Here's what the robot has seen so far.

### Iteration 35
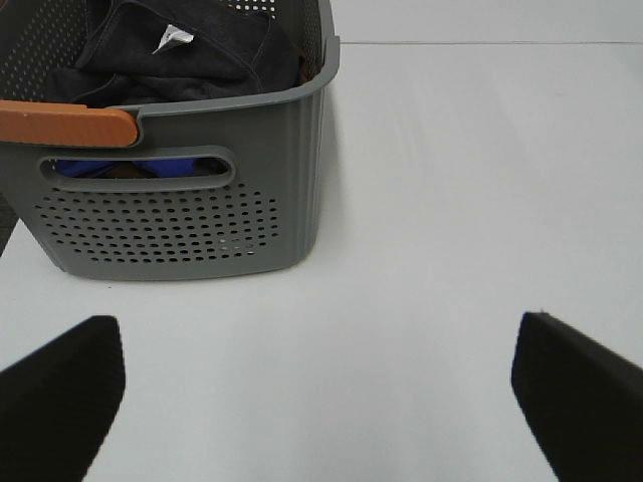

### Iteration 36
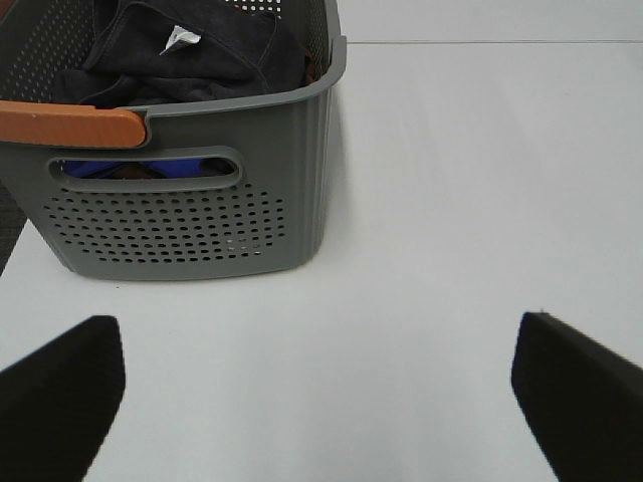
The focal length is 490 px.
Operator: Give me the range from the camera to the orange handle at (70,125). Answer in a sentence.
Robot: Relative to the camera, the orange handle at (70,125) sits at a depth of 282 mm.
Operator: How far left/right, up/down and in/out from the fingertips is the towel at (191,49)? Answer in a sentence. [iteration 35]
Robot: My fingers reach the towel at (191,49) once I move 112 mm left, 56 mm up and 380 mm forward.
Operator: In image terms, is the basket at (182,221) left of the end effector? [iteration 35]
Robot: yes
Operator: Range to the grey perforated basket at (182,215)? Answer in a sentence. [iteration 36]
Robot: From the lens, the grey perforated basket at (182,215) is about 362 mm away.
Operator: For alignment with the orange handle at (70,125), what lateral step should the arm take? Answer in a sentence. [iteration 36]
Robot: For the fingers to line up with the orange handle at (70,125), the hand should shift 137 mm left.
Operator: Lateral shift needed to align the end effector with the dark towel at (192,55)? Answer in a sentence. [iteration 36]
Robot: Measured sideways from the fingers, the position of the dark towel at (192,55) is 111 mm left.
